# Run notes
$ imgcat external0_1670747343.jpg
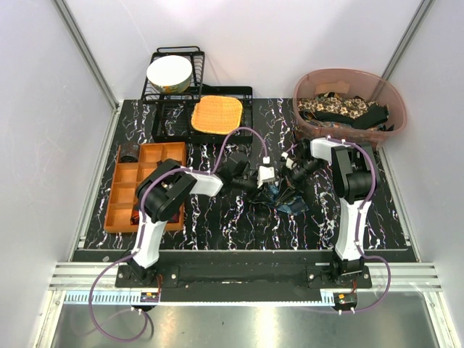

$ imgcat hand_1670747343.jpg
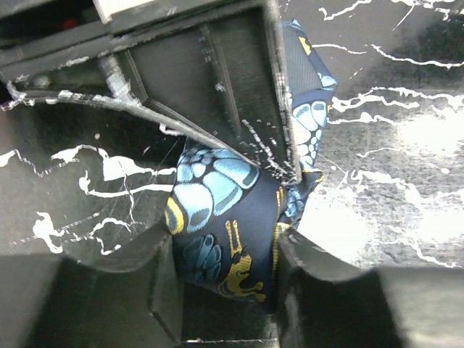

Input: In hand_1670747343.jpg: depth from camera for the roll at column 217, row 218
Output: It's about 10.7 cm away.
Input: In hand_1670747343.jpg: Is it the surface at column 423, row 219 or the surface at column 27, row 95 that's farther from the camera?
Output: The surface at column 423, row 219.
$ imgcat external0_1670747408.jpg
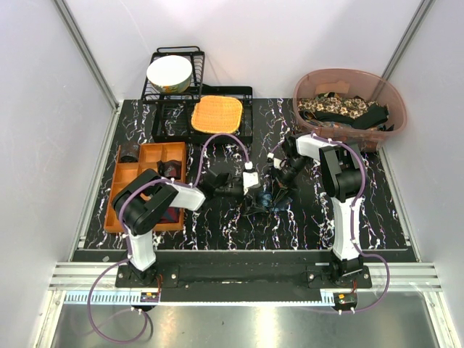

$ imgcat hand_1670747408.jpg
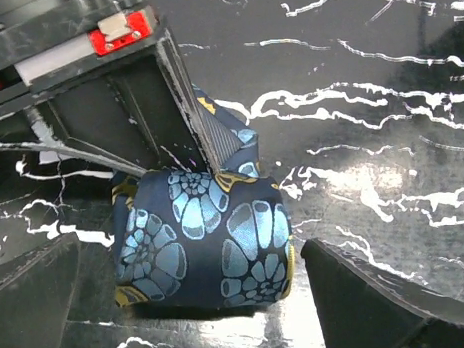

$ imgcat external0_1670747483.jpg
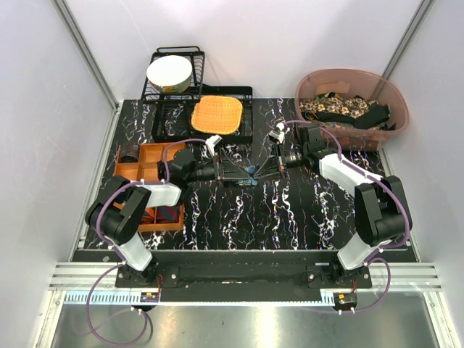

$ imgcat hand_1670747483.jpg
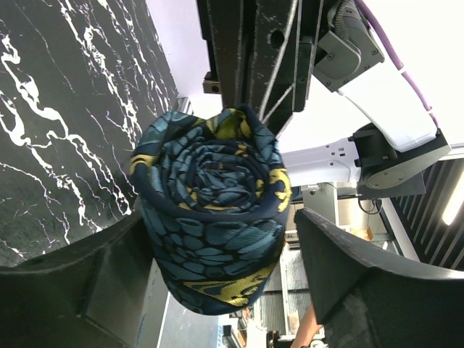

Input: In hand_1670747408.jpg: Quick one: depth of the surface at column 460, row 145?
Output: It's 23.3 cm away.
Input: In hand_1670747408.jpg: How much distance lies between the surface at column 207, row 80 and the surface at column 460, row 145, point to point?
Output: Around 15.1 cm.
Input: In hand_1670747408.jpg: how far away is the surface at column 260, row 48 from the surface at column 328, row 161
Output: Somewhere around 8.7 cm.
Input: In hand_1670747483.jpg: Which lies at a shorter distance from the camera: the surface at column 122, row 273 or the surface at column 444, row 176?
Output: The surface at column 122, row 273 is closest.
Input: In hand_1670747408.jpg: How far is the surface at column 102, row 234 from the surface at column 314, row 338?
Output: Roughly 11.5 cm.
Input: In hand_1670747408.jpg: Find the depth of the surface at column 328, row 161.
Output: It's 22.2 cm away.
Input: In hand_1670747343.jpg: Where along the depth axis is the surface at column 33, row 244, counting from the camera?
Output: Estimated at 14.3 cm.
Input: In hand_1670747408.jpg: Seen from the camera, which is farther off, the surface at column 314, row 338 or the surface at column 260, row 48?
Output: I think the surface at column 260, row 48.
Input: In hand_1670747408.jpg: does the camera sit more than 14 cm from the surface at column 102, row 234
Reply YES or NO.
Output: YES
